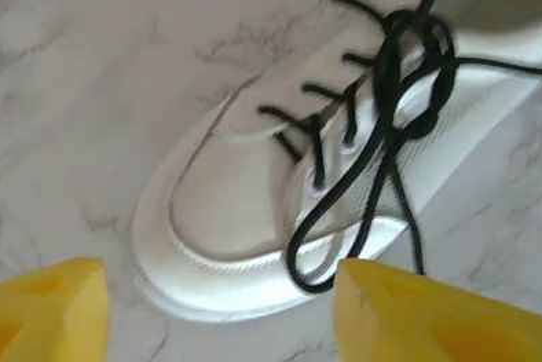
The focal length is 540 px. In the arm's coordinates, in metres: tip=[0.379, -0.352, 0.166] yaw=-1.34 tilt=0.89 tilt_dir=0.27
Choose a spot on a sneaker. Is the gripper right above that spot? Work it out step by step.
Sneaker: pixel (218, 238)
Where the gripper would land: (236, 310)
Offset right in the picture: about -0.006 m
Offset up in the picture: about 0.024 m
Picture right, in the arm's axes = (cos(yaw), sin(yaw)) = (cos(-1.34), sin(-1.34)) = (0.229, -0.973)
Picture up, in the arm's axes = (-sin(yaw), cos(yaw)) = (0.973, 0.229)
Move = offset right * picture right + offset up * picture up = -0.006 * (0.229, -0.973) + 0.024 * (0.973, 0.229) = (0.022, 0.011) m
Target = tip + move = (0.379, -0.352) + (0.022, 0.011) = (0.401, -0.341) m
Length of the move = sqrt(0.022^2 + 0.011^2) = 0.025 m
Lined up (within 0.02 m)? 0.025 >= 0.02, so no
